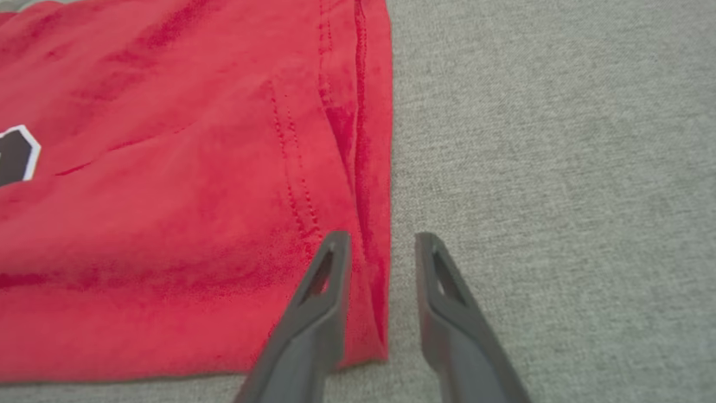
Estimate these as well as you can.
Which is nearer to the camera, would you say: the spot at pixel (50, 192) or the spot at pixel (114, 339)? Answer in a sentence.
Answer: I'd say the spot at pixel (114, 339).
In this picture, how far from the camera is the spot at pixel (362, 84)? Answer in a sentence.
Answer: That's 6.4 in.
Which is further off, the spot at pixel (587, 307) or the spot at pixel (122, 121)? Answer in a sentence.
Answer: The spot at pixel (122, 121) is the farther one.
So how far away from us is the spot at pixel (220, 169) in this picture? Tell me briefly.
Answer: Looks like 5.3 in.
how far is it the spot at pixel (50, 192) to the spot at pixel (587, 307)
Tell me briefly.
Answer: 7.2 in
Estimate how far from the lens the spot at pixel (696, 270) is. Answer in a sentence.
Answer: Its depth is about 4.1 in.
